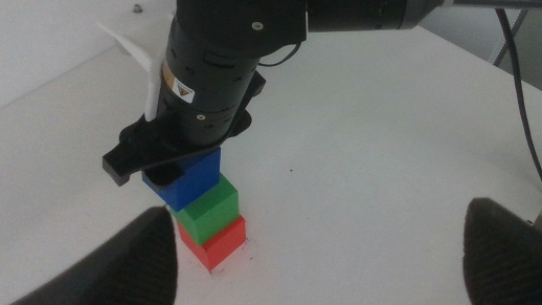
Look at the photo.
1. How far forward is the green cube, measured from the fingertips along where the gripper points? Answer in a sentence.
Along the gripper's pointing direction, the green cube lies ahead of the fingertips by 27.1 cm.
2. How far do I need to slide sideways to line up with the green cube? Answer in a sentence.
The sideways correction needed to align the end effector with the green cube is 9.3 cm left.
